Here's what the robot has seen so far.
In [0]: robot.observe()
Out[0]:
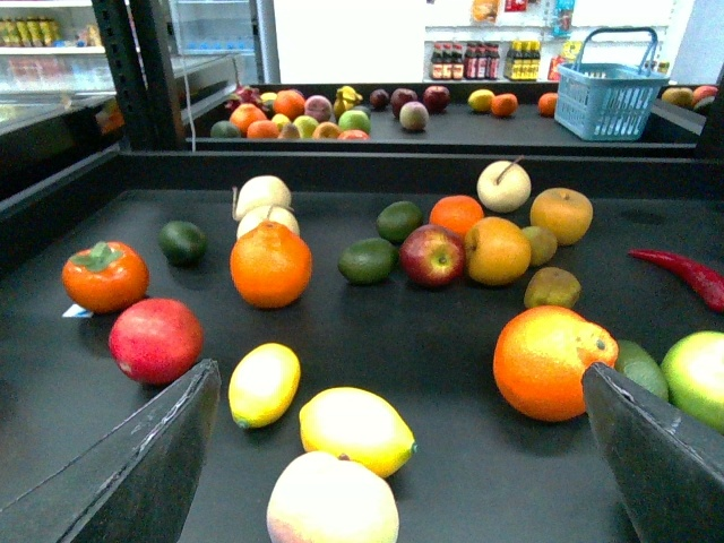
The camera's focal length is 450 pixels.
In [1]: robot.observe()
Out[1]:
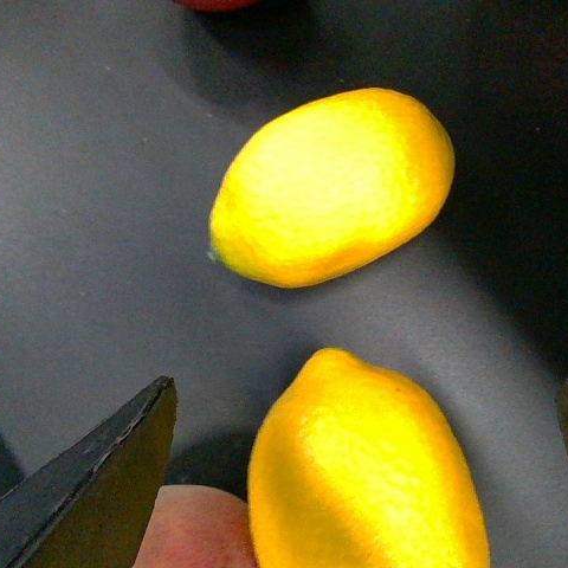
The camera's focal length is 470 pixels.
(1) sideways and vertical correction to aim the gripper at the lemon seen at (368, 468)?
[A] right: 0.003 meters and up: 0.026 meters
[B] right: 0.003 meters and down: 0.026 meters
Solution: B
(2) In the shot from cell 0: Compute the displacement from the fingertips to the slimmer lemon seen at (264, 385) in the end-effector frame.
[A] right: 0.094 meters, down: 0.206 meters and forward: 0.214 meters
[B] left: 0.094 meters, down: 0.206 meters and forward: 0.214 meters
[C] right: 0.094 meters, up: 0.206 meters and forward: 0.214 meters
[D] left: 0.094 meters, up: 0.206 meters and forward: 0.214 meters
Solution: B
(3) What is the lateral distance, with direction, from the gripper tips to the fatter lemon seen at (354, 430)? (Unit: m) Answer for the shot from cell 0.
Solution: left: 0.014 meters
